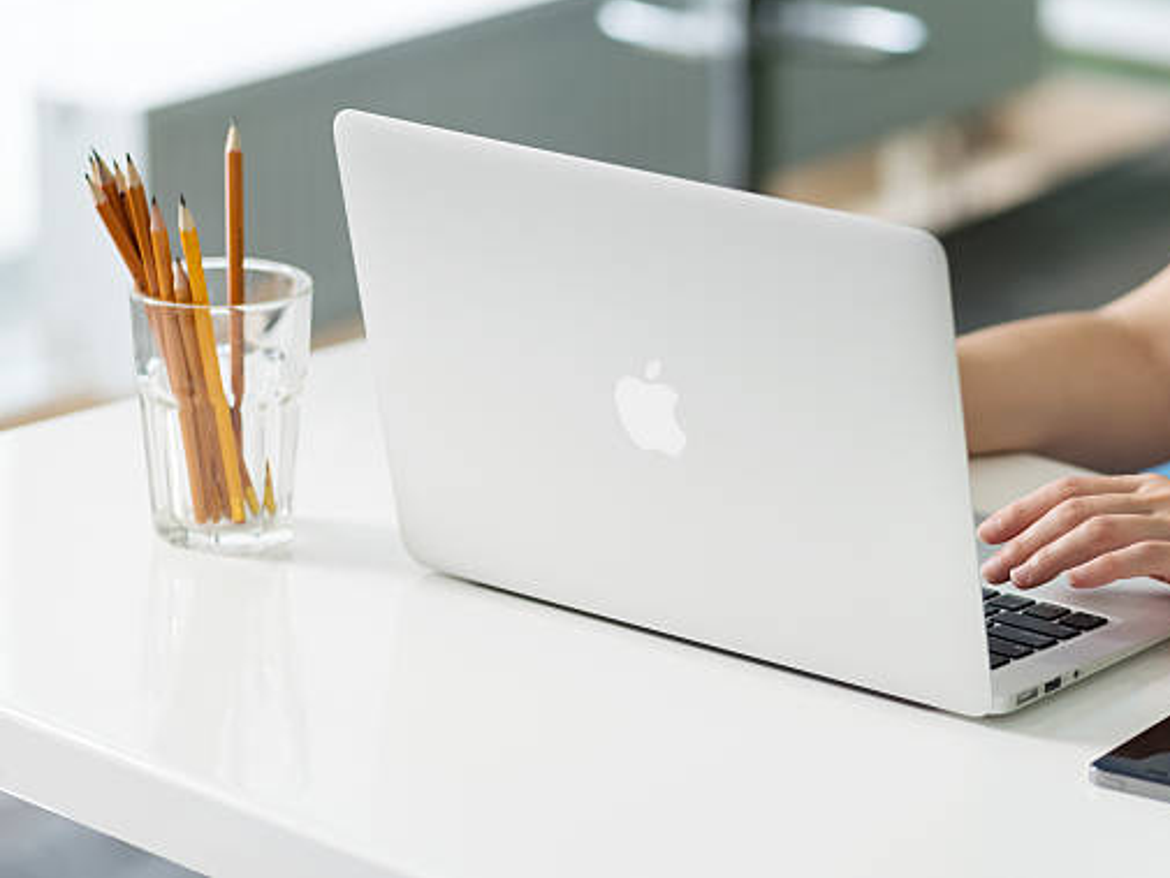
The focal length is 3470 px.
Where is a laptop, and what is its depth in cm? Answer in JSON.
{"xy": [696, 418], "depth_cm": 147.0}
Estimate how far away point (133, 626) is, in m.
1.55
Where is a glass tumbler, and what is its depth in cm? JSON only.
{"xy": [223, 406], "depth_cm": 161.4}
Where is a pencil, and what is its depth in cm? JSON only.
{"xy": [237, 269], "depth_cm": 162.4}
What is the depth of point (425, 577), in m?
1.62
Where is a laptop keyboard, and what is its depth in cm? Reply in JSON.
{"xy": [1029, 626], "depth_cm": 153.2}
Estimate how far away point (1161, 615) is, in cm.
156.5
